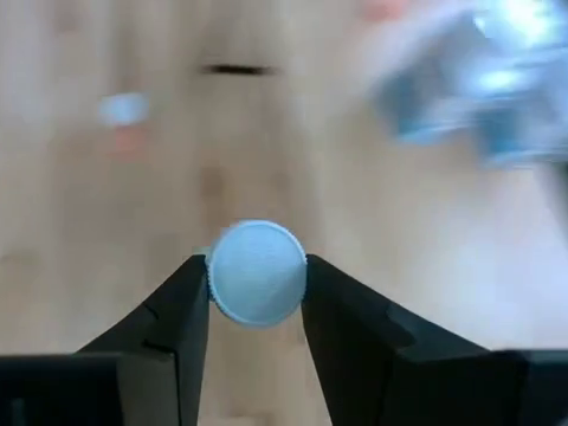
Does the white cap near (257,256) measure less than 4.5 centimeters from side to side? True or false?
true
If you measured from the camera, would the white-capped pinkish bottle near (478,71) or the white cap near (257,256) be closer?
the white cap
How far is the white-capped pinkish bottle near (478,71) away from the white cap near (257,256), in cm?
roughly 16.8 centimeters
